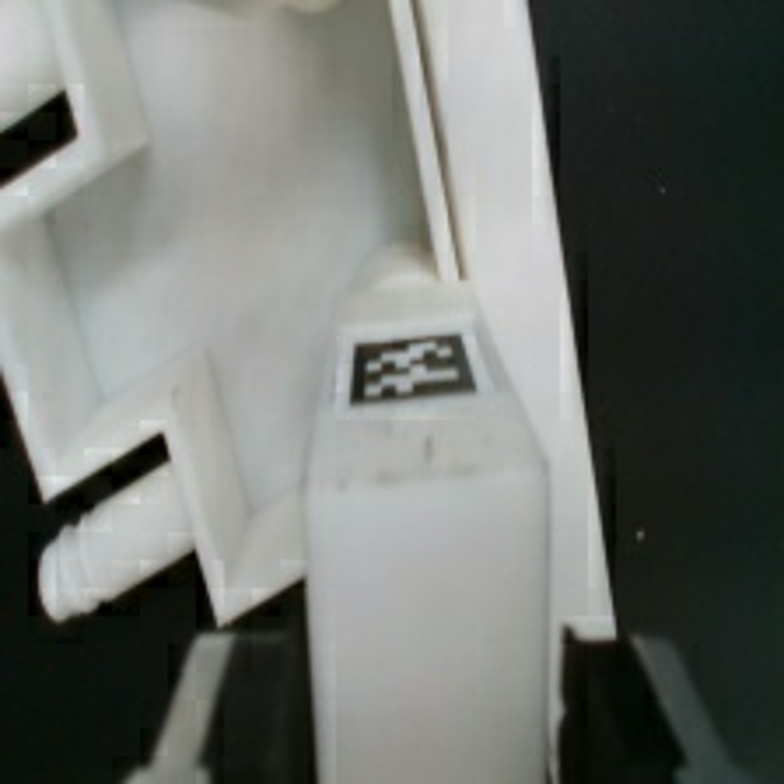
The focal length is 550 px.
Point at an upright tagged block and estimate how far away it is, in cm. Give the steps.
Position in the image: (428, 544)
Edges: (309, 523), (547, 523)
Span in the image = 547 - 309 = 238 px
Physical span: about 3.0 cm
Depth = focal length * physical span / span in the image = 550 * 3.0 / 238 = 6.9 cm
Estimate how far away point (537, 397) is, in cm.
13.2
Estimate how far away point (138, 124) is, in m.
0.14
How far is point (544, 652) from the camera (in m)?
0.07
